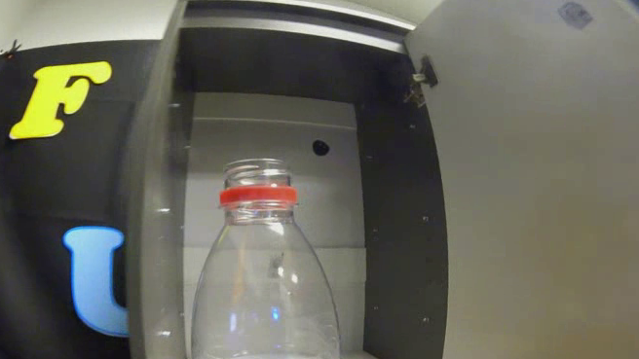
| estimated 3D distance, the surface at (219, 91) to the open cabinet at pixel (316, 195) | 13.2 inches |
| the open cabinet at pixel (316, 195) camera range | 25.1 inches |
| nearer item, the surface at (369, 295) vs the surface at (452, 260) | The surface at (452, 260) |
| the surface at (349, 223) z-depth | 25.2 inches |
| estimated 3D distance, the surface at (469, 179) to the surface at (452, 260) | 4.5 inches |
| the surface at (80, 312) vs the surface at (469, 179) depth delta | 6.4 inches |
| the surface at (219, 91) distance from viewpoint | 25.4 inches |
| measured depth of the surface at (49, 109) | 25.0 inches |
